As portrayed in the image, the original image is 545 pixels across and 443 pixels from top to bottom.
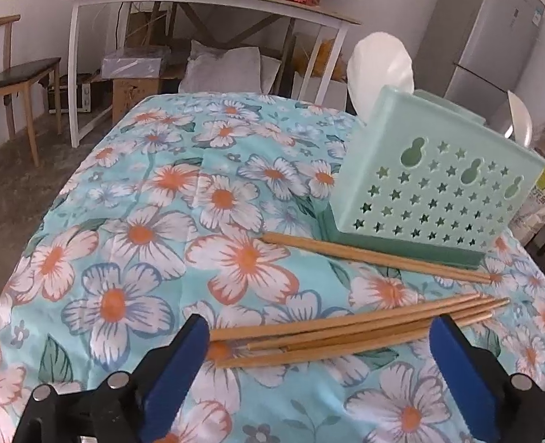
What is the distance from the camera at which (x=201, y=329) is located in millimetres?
102

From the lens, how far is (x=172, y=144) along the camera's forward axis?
0.314 m

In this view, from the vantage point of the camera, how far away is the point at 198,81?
139.0 centimetres

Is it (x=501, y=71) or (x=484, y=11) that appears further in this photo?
(x=501, y=71)

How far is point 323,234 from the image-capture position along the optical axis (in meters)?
0.265

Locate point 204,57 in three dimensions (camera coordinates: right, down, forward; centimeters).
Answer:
(-35.9, -80.5, 132.6)

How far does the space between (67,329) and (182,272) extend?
85 mm

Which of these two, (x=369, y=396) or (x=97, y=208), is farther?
(x=97, y=208)

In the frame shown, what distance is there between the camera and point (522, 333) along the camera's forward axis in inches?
7.92

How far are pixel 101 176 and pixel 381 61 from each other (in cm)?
26.4

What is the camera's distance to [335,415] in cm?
13.7

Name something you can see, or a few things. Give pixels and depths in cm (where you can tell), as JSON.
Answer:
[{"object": "floral tablecloth", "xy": [167, 253], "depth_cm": 19.5}, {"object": "pale green perforated utensil holder", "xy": [434, 184], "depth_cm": 21.3}, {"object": "wooden chair", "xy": [5, 80]}, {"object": "white spoon", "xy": [380, 70], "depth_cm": 18.1}, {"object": "grey fridge", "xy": [488, 36], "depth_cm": 136.5}]

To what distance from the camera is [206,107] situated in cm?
40.9

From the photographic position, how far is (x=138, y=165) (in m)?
0.279

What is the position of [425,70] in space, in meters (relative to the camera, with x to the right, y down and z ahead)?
(1.107, -1.174, 1.883)

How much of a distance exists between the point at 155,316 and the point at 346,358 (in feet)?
0.383

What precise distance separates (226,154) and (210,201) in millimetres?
85

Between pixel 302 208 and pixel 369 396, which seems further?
pixel 302 208
